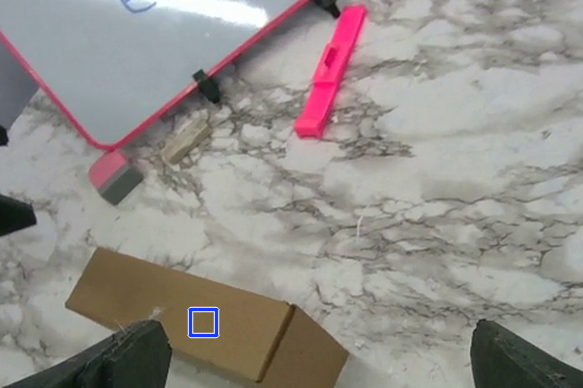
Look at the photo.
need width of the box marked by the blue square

5.0 cm.

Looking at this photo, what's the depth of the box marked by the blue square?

34.2 cm.

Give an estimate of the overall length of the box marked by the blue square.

20.0 cm.

